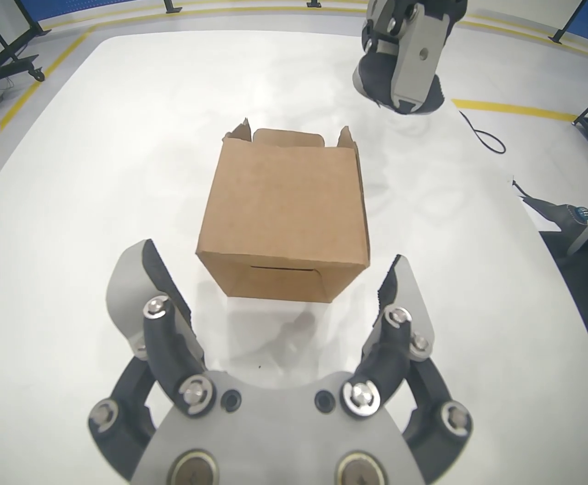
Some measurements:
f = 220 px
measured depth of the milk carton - No milk carton in view.
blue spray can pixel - Not visible.
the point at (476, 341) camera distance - 15.8 cm.
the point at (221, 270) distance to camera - 11.5 cm.
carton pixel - (285, 207)
